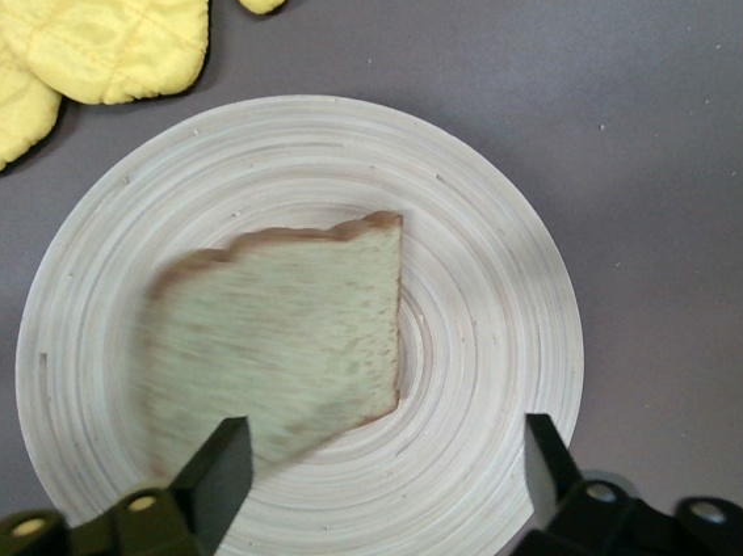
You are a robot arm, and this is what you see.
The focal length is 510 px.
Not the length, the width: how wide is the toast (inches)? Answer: 5.5 inches.
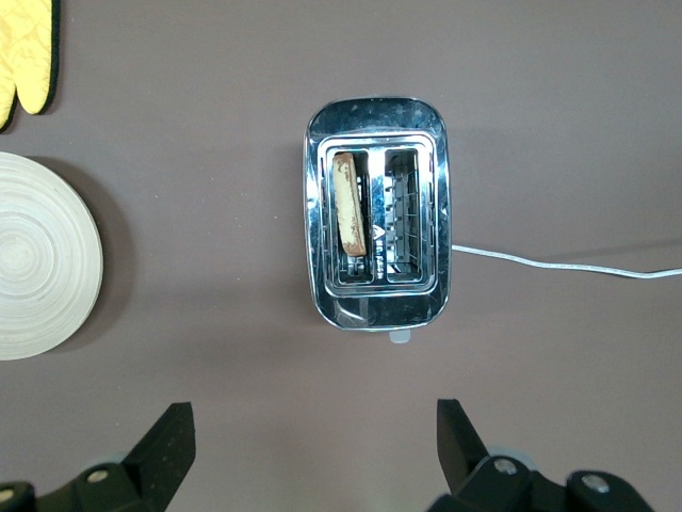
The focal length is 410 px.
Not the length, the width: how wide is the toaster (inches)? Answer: 6.0 inches.
